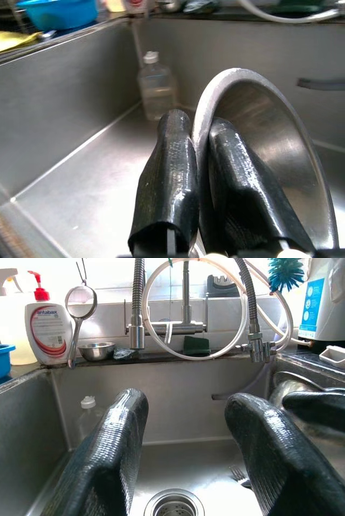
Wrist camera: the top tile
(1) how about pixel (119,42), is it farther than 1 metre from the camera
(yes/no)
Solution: No
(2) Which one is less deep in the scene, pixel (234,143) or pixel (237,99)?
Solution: I'd say pixel (234,143).
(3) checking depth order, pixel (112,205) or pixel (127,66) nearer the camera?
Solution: It looks like pixel (112,205) is nearer.
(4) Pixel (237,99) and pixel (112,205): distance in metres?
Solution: Around 0.305 metres.
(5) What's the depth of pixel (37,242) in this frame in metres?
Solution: Close to 0.328 metres.
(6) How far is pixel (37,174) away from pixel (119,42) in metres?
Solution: It's about 0.332 metres.
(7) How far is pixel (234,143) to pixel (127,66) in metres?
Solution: It comes to 0.504 metres.
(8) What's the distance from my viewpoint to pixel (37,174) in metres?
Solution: Approximately 0.427 metres.
